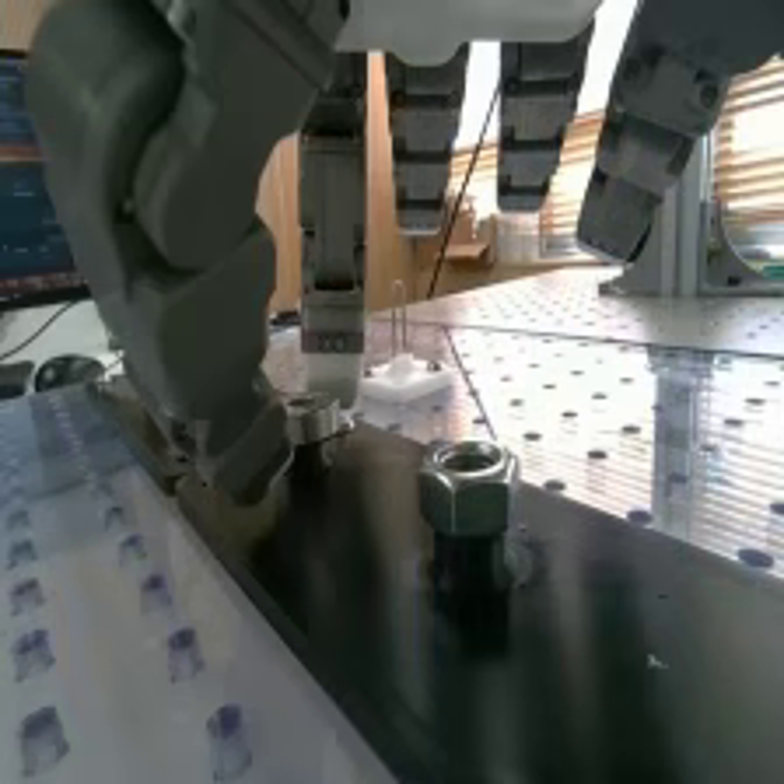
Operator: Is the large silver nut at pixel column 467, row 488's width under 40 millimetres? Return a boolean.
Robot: True
